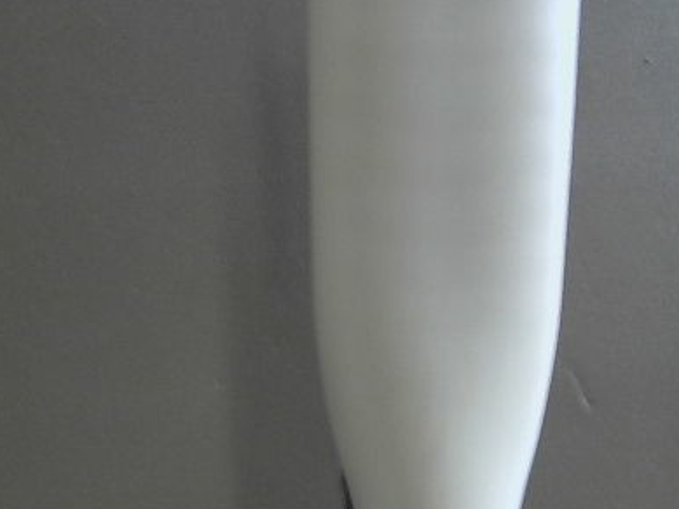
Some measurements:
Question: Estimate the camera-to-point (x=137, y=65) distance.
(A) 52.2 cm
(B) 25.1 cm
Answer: (B)

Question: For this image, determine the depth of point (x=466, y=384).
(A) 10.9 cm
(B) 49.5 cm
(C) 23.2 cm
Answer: (A)

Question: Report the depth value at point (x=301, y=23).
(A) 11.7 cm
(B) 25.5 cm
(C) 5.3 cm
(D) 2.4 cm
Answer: (B)

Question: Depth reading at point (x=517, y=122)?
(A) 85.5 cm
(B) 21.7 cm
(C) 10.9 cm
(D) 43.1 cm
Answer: (C)

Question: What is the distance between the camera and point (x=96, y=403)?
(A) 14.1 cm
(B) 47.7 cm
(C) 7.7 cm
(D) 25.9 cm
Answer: (D)

